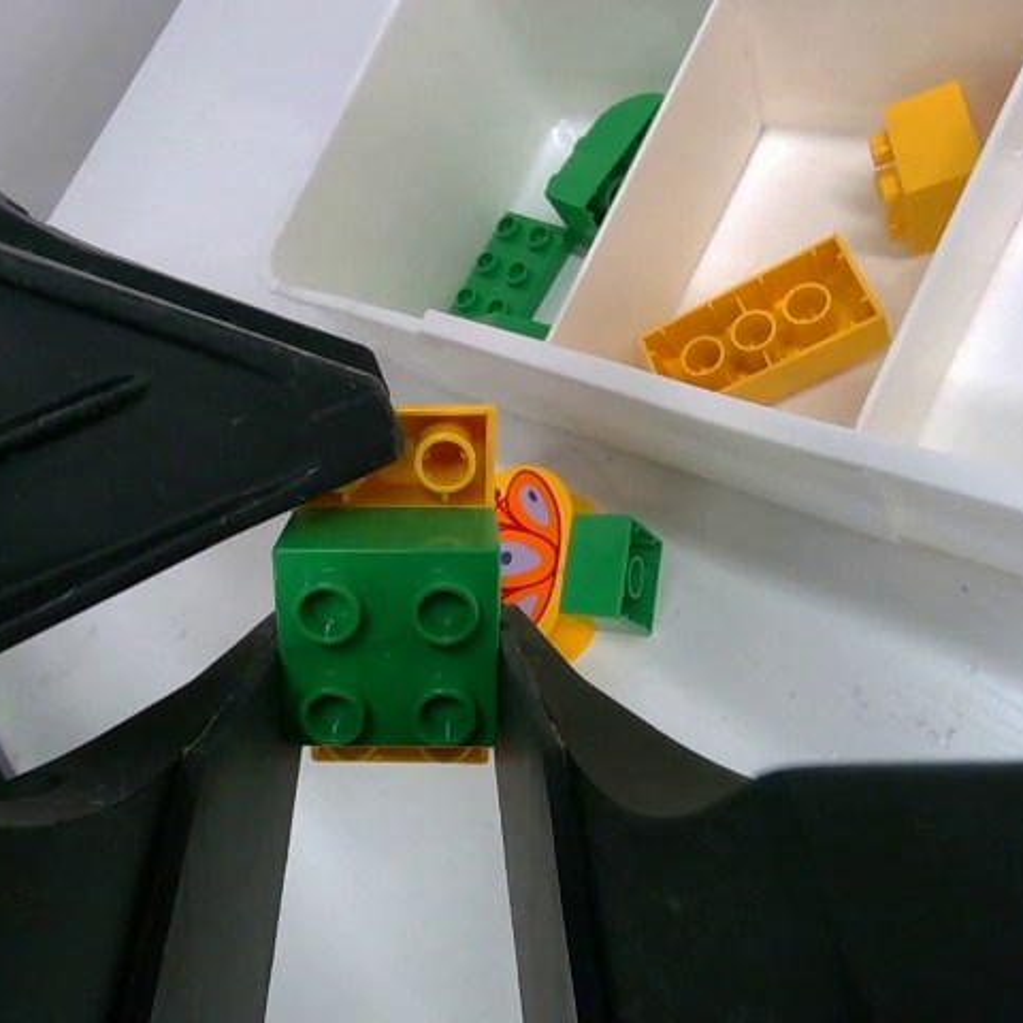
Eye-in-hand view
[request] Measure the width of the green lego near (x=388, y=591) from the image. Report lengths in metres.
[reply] It's about 0.031 metres across.
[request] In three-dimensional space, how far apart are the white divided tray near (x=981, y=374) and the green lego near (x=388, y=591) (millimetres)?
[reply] Roughly 205 millimetres in a straight line.
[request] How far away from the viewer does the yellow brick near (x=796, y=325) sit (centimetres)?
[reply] It's about 24.2 centimetres away.
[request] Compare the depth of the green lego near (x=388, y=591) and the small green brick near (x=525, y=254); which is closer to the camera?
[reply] The green lego, it seems.
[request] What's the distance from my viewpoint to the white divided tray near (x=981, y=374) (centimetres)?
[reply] 23.4 centimetres or so.
